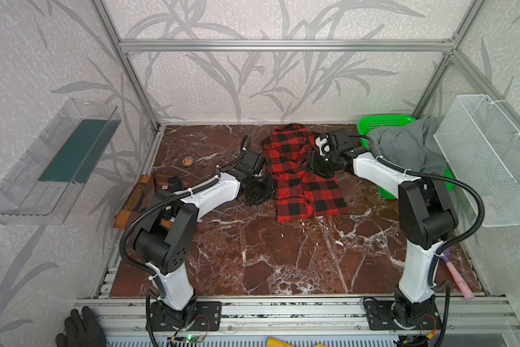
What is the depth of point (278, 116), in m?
1.27
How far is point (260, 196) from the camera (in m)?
0.83
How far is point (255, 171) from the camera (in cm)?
77.5
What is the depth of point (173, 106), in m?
1.22
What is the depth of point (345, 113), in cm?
125.7
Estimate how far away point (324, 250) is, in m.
0.88
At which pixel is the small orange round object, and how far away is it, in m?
(187, 161), 1.106 m
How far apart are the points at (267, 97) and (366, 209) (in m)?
0.61
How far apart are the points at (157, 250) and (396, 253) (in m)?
0.74
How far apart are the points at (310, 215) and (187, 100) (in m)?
0.72
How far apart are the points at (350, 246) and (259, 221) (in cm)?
31.8
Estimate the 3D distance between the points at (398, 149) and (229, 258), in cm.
77.7
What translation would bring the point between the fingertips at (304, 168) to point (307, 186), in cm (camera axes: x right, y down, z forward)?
1.1, 6.4, 0.2
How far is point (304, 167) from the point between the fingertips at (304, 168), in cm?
7.9
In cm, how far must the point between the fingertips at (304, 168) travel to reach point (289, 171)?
8.1
